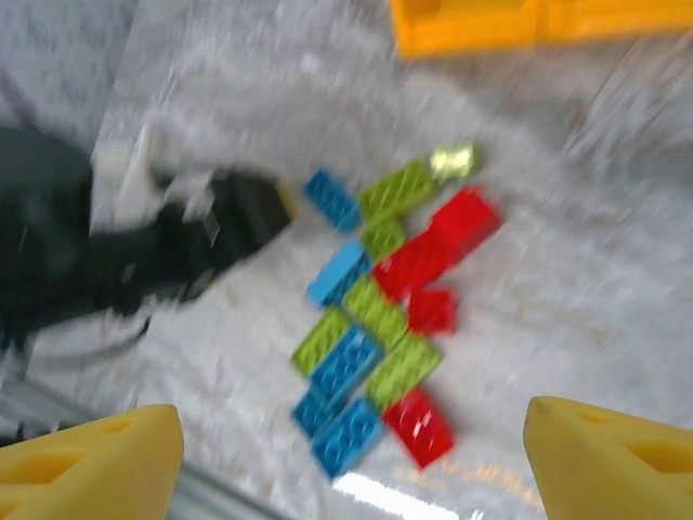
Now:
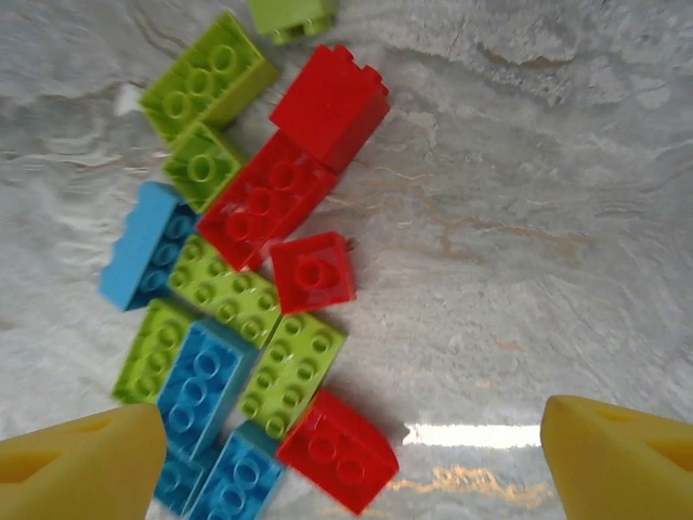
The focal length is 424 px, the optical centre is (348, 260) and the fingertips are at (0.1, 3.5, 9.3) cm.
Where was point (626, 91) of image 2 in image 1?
[655, 247]
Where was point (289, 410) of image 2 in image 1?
[393, 396]
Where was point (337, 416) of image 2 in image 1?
[422, 405]
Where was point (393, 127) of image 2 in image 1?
[500, 239]
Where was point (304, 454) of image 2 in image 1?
[396, 423]
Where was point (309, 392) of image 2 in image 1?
[408, 388]
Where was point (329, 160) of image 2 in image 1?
[455, 251]
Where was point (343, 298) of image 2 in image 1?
[446, 334]
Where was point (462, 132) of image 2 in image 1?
[543, 251]
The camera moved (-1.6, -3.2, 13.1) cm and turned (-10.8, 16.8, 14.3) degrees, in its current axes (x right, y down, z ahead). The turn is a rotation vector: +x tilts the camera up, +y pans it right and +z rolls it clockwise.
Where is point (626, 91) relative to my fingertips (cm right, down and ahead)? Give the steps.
In image 1: (655, 247)
Lens distortion: small
Without the rotation = (655, 247) rotated by (10.8, -16.8, -14.3) degrees = (483, 120)
Parallax in x = 483 - 626 = -143 px
Pixels from centre = 483 - 348 = 135 px
Depth = (focal length * move right - pixels from centre * move ahead) / parallax = (424 * (-1.6) - 135 * 13.1) / (-143) = (-678.4 - 1768.5) / (-143) = -2446.9 / (-143) = 17.1 cm
Right of the camera: about 11.4 cm
Down from the camera: about -6.9 cm
From the fingertips = (right, down, depth) - fingertips = (11.4, -6.9, 17.1) - (0.1, 3.5, 9.3) = (11.3, -10.4, 7.8) cm
Would closing now pinch that exact spot? no
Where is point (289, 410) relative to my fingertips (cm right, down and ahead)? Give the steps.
In image 1: (393, 396)
Lens distortion: small
Without the rotation = (393, 396) rotated by (10.8, -16.8, -14.3) degrees = (291, 313)
Parallax in y = 313 - 410 = -97 px
Pixels from centre = 313 - 260 = 53 px
Depth = (focal length * move down - pixels from centre * move ahead) / parallax = (424 * (-3.2) - 53 * 13.1) / (-97) = (-1356.8 - 694.3) / (-97) = -2051.1 / (-97) = 21.1 cm
Right of the camera = (x - centre x) * depth / focal length = (289 - 348) * 21.1 / 424 = -2.9 cm
Down from the camera = (y - centre y) * depth / focal length = (410 - 260) * 21.1 / 424 = 7.5 cm
From the fingertips = (right, down, depth) - fingertips = (-2.9, 7.5, 21.1) - (0.1, 3.5, 9.3) = (-3.0, 4.0, 11.8) cm
Would closing now pinch that exact spot? no
